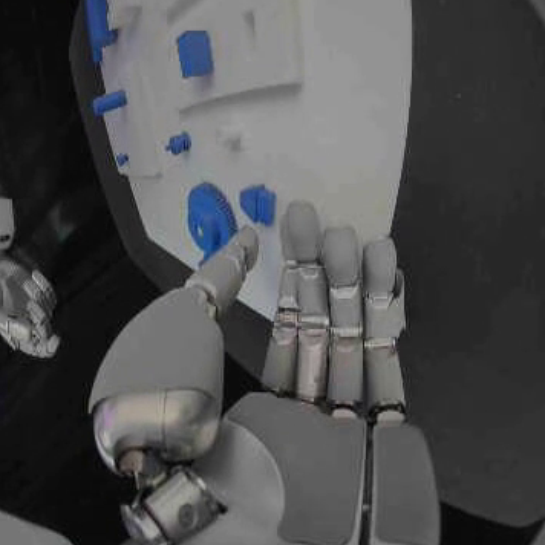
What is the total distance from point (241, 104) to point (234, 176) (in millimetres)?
46

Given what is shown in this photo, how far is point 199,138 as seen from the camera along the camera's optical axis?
153 millimetres

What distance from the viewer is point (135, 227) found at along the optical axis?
0.418 metres

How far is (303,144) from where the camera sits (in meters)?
0.109

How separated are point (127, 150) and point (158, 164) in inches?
2.80

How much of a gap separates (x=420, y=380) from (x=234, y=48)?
232mm

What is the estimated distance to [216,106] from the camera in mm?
127

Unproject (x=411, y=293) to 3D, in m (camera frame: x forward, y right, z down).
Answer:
(0.118, 0.090, 0.010)

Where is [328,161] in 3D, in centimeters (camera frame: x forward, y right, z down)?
(10.6, 3.1, -4.8)

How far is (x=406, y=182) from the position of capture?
9.2 cm

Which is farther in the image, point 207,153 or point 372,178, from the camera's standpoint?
point 207,153

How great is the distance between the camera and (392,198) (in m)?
0.095

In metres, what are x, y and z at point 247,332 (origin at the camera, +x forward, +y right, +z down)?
(0.296, -0.037, 0.071)

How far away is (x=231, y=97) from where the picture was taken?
11.7cm

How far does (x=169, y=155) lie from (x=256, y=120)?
0.125 m

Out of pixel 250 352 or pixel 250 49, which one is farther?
pixel 250 352

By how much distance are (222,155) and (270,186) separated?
1.81 inches

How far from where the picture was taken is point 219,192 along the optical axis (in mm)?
165

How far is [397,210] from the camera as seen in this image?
101 millimetres

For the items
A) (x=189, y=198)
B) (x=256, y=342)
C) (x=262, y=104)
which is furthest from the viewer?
(x=256, y=342)

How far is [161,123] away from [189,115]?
0.052 m

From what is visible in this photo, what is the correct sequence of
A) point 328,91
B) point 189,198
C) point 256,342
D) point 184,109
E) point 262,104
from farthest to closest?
point 256,342 > point 189,198 > point 184,109 > point 262,104 > point 328,91

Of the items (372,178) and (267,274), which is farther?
(267,274)
